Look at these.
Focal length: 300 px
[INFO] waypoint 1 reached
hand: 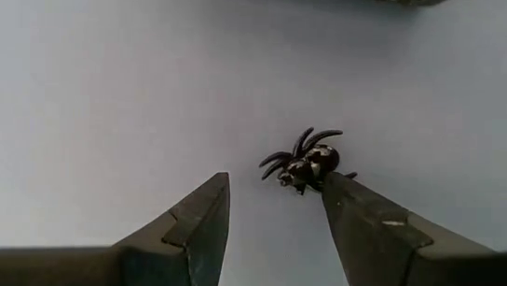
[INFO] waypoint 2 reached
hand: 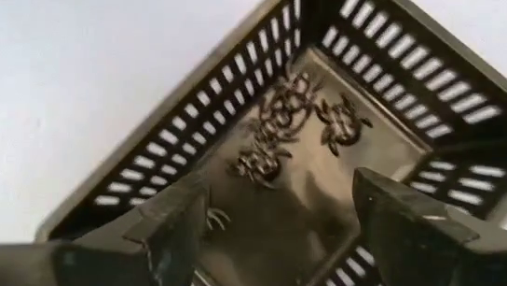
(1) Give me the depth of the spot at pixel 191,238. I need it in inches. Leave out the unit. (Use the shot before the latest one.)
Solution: 2.5
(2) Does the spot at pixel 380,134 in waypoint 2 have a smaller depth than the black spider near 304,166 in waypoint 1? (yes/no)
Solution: no
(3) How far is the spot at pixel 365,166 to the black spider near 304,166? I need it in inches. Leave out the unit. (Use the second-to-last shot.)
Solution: 0.9
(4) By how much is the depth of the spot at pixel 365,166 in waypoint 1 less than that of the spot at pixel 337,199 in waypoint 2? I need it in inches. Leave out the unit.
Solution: 1.7
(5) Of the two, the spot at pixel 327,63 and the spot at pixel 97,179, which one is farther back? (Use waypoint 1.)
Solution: spot at pixel 97,179
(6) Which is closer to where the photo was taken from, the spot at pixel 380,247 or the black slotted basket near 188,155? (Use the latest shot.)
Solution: spot at pixel 380,247
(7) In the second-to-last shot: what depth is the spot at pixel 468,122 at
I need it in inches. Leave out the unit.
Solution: 4.1
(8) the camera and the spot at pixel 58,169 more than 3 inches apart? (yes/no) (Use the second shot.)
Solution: yes
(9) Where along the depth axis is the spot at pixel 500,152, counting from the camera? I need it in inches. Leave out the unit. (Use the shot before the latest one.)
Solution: 4.0
